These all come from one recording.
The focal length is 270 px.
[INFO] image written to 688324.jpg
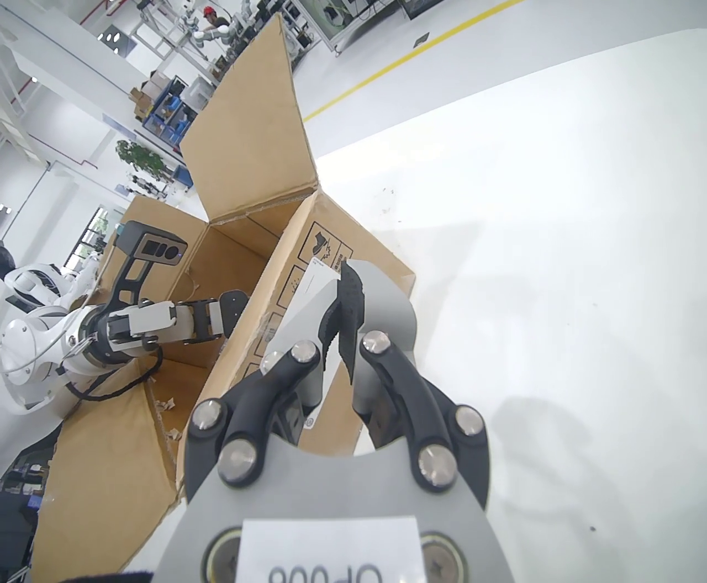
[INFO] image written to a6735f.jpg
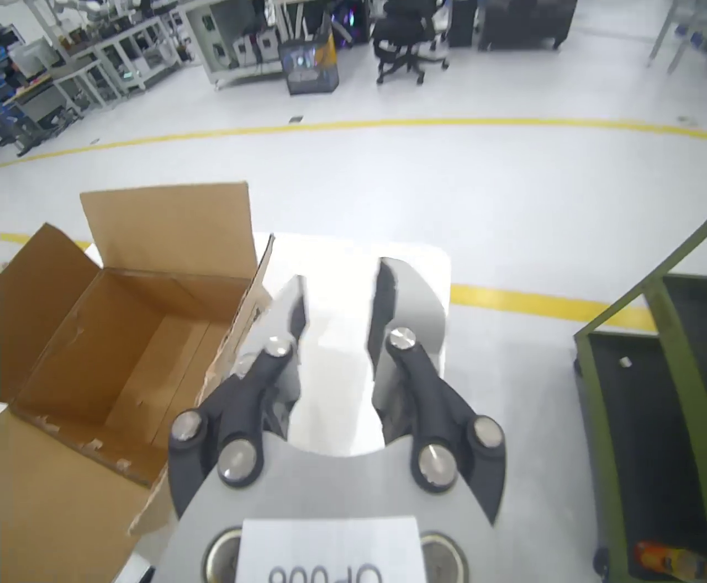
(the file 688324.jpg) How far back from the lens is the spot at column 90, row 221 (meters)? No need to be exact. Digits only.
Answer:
5.8
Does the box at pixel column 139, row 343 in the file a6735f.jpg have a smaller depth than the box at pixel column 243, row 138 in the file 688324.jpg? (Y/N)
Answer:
N
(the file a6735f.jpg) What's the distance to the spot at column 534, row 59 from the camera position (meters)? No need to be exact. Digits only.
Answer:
2.3
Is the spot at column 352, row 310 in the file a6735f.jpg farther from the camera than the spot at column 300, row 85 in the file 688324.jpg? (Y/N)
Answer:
N
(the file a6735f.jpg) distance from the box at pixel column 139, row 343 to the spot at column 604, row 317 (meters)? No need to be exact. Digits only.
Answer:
1.2
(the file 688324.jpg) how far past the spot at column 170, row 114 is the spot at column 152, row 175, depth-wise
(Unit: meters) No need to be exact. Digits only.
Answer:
1.0
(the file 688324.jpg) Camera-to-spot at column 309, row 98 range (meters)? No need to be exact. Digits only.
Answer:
3.1
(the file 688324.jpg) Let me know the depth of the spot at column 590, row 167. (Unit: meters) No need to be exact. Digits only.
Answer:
0.2
